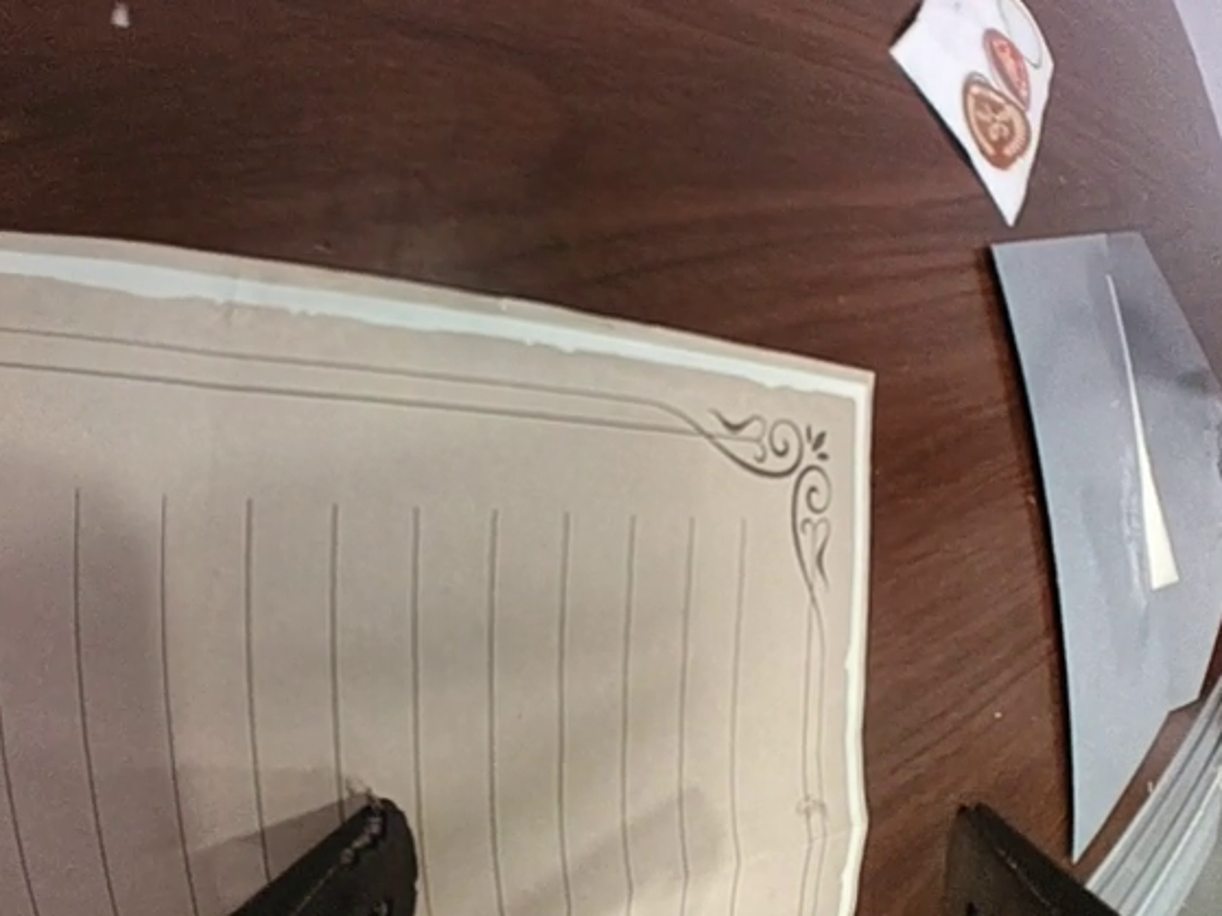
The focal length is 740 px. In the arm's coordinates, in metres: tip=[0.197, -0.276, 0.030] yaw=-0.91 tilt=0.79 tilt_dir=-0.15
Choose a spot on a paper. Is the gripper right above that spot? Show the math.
Paper: pixel (309, 541)
Where the gripper would land: (588, 801)
Gap right in the picture ≈ -0.043 m
Gap up in the picture ≈ 0.044 m
Picture right, in the arm's axes = (cos(yaw), sin(yaw)) = (cos(-0.91), sin(-0.91)) = (0.614, -0.790)
Picture up, in the arm's axes = (-sin(yaw), cos(yaw)) = (0.790, 0.614)
Move = gap right × picture right + gap up × picture up = -0.043 × (0.614, -0.790) + 0.044 × (0.790, 0.614) = (0.008, 0.061) m
Target = tip + move = (0.197, -0.276) + (0.008, 0.061) = (0.205, -0.215) m
Distance to move = √(0.008² + 0.061²) = 0.062 m
Lined up (within 0.02 m)? 0.062 ≥ 0.02, so no
